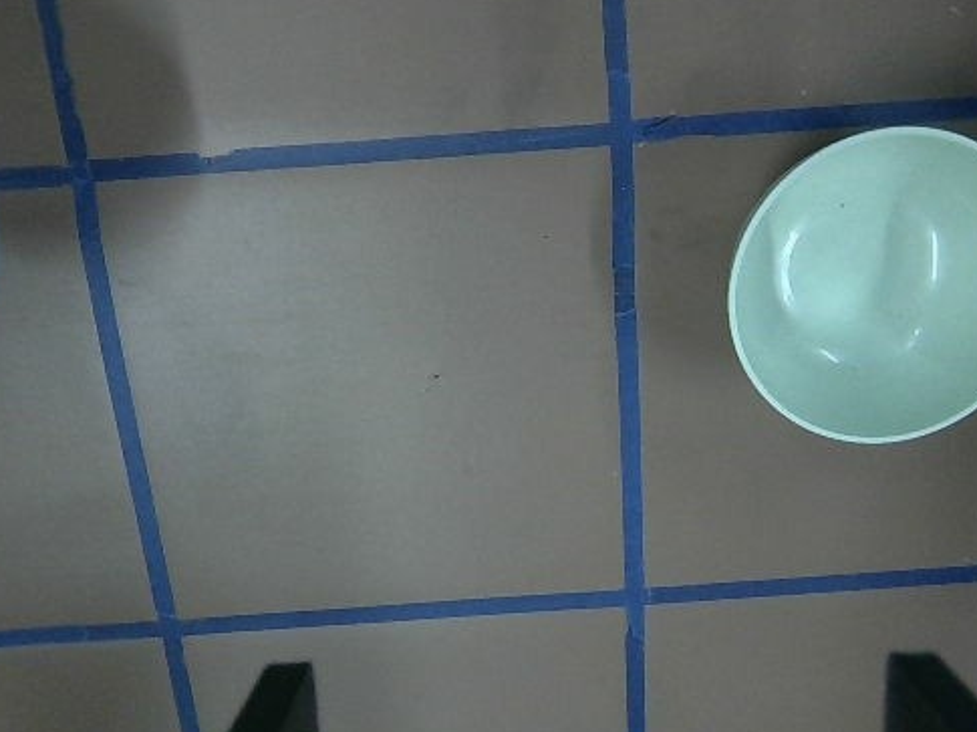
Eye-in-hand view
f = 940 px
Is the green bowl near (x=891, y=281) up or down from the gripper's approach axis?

up

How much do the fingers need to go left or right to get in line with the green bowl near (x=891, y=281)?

15.9 centimetres to the right

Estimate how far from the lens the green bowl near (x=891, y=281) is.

44.0 centimetres

